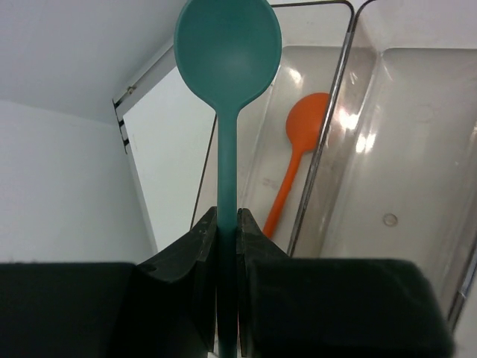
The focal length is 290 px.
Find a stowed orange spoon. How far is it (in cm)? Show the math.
Location: (307, 113)
Opposite edges: (279, 218), (311, 94)
Apparent span = √((311 - 279)² + (218 - 94)²) = 128 px
Actual span ≈ 9.9 cm
Distance from the camera = focal length · actual span / apparent span = 290 · 9.9 / 128 = 22.4 cm
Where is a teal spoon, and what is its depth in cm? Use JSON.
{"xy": [227, 40], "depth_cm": 11.6}
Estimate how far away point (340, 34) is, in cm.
20.1
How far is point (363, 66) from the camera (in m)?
0.193
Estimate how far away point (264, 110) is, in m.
0.248
